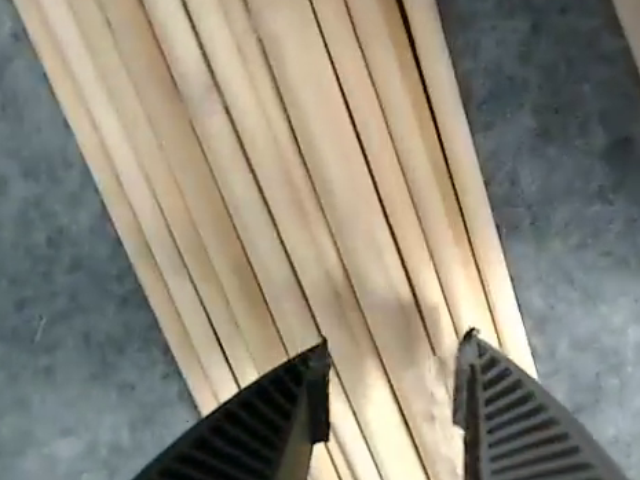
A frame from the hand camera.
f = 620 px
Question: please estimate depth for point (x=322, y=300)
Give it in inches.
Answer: 5.5

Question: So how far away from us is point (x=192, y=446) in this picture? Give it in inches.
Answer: 3.8

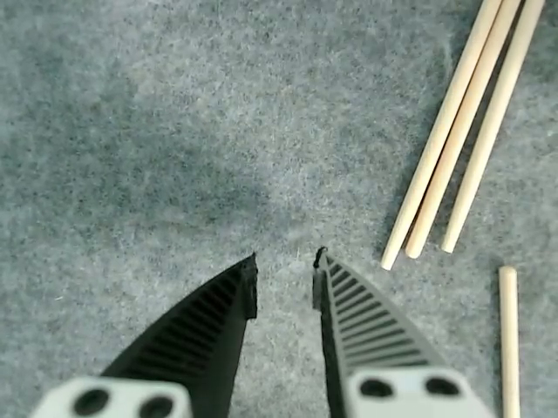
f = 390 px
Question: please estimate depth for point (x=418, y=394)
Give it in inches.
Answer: 2.7

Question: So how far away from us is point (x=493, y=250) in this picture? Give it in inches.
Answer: 5.8

